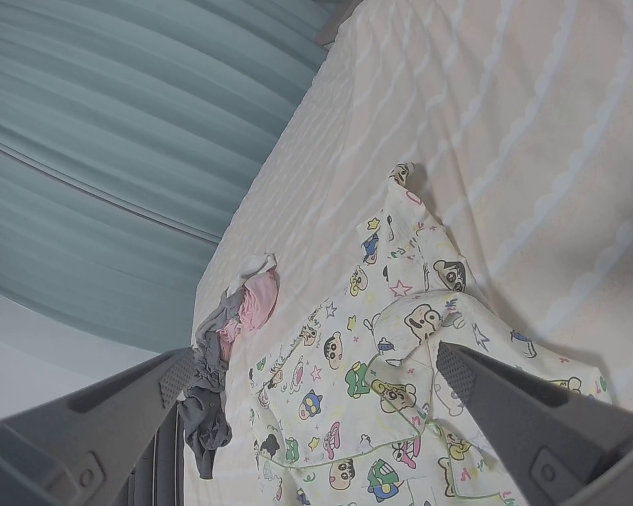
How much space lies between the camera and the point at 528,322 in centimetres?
18.1

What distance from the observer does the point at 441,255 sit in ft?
0.837

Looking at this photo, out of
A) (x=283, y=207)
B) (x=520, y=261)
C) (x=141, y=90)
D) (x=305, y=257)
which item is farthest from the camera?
(x=141, y=90)

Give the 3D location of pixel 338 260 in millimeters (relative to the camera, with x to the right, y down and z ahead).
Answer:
(38, 14, 450)

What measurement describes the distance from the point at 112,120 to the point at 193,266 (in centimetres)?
109.9

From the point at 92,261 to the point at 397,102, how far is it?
2154 millimetres

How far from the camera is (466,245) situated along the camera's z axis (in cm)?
25.3

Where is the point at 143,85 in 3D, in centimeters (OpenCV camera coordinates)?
(-89.9, -84.2, 99.4)

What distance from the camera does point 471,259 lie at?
244 millimetres

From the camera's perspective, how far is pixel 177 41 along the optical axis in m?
0.914

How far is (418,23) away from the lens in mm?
320

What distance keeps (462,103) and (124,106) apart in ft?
5.038

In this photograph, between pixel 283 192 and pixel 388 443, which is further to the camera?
pixel 283 192

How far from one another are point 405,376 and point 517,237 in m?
0.185

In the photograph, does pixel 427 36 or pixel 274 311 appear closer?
pixel 427 36

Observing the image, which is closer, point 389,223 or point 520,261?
point 520,261

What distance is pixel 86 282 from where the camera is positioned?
5.307ft

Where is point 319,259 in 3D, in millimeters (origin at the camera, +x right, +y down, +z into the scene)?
(5, 14, 500)

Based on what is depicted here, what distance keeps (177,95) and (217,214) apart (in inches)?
29.46

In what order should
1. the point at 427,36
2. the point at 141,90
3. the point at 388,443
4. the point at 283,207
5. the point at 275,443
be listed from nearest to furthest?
the point at 388,443
the point at 427,36
the point at 275,443
the point at 283,207
the point at 141,90

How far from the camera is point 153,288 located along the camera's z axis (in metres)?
1.808

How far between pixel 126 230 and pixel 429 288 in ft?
5.994

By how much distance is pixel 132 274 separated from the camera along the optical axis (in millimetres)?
1684
